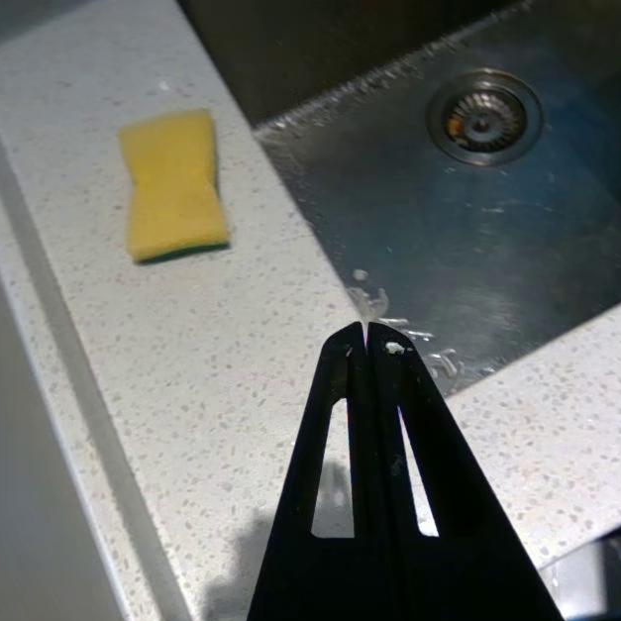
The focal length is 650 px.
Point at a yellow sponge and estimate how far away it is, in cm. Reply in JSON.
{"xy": [172, 185], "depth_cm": 39.6}
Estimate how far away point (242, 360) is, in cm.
37.2
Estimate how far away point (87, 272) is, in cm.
40.0
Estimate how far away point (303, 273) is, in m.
0.383
